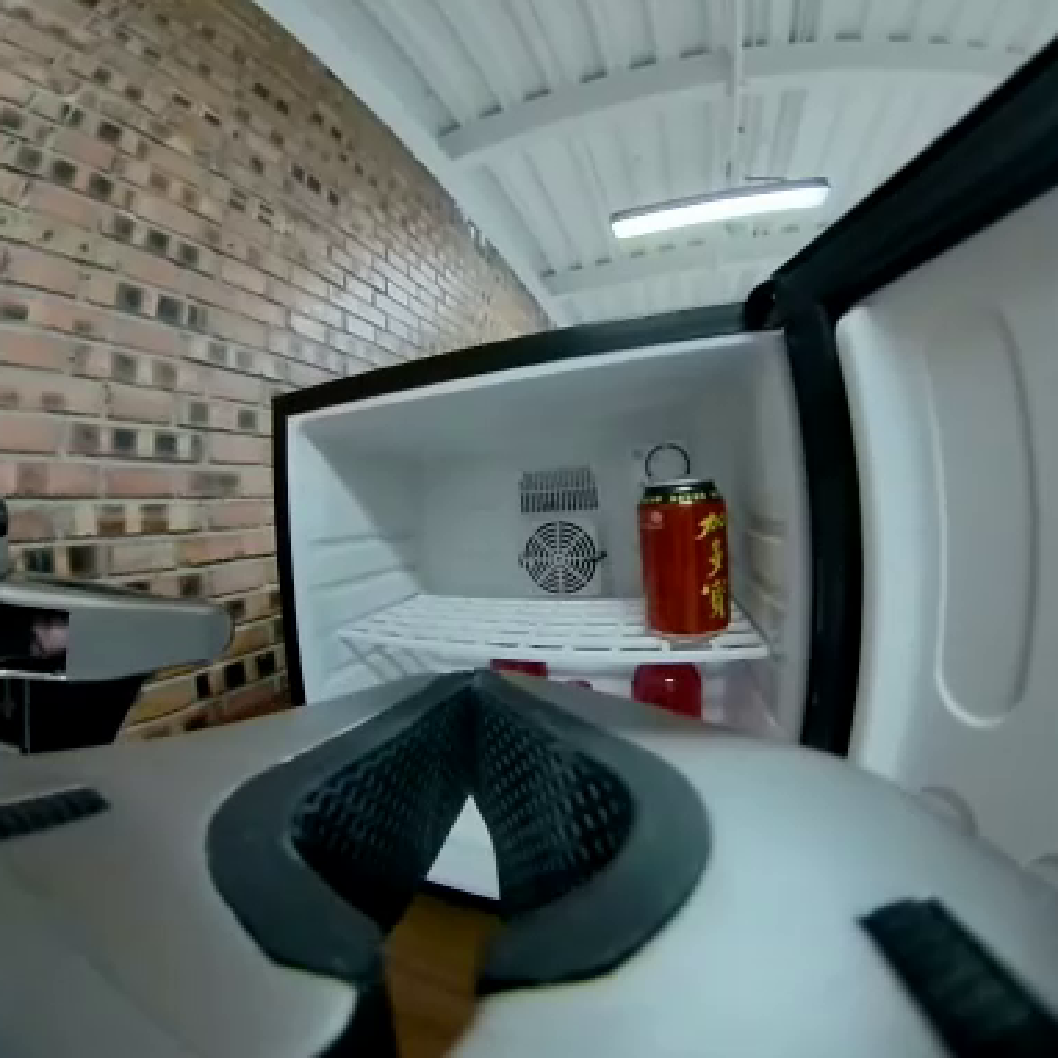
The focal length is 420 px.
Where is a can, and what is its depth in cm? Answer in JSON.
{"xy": [679, 558], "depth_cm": 27.4}
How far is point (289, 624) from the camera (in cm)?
34.0
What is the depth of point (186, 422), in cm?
62.2
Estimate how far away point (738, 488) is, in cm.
30.1
